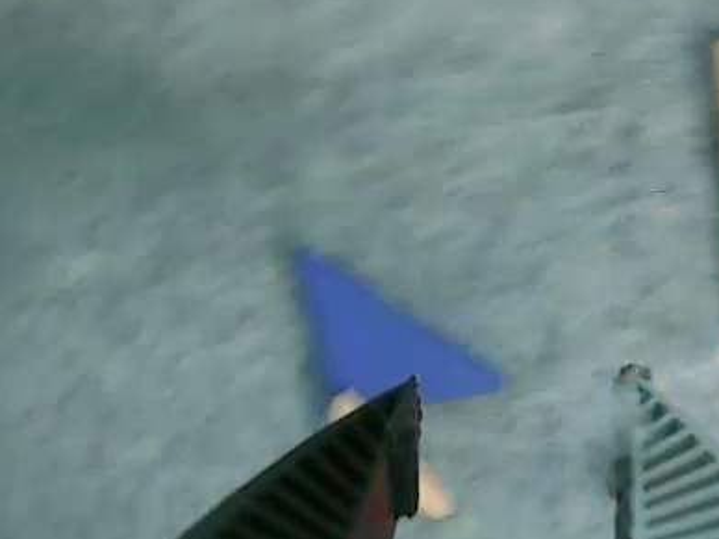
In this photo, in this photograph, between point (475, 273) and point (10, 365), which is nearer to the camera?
point (475, 273)

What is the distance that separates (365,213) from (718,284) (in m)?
0.09

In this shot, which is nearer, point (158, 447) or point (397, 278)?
point (397, 278)

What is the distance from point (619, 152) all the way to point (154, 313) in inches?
5.20

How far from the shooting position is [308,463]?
11.0 cm

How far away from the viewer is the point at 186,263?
23.2 centimetres

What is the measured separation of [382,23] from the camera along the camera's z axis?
0.21 meters

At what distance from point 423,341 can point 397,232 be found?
3.0cm

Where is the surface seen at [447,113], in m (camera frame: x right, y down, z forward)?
(0.022, -0.039, 0.211)

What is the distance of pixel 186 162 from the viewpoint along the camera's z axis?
0.740ft

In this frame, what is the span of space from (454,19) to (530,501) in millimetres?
132

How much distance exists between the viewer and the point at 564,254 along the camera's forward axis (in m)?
0.21

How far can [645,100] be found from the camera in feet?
0.66

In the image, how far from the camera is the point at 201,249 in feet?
0.76

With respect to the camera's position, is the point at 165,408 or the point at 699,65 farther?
the point at 165,408

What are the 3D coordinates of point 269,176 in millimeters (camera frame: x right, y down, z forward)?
(-23, -24, 223)

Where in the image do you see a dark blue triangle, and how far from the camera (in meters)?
(375,332), 0.223 meters

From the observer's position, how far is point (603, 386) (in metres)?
0.22
